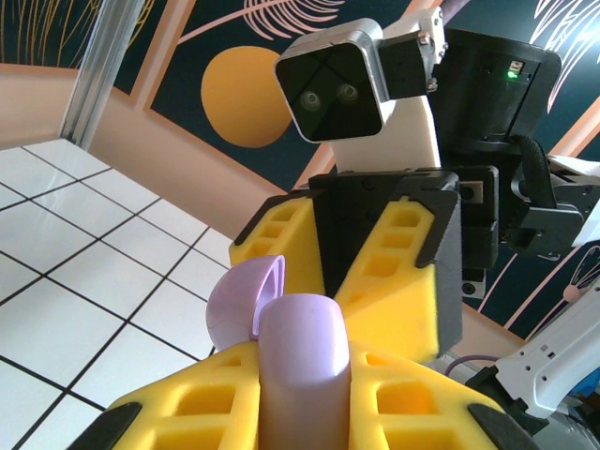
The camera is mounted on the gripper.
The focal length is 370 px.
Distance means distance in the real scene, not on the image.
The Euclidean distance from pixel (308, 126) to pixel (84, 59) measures 64.6 centimeters.
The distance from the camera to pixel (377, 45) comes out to 14.2 centimeters.
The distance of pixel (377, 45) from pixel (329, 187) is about 6.7 centimeters.
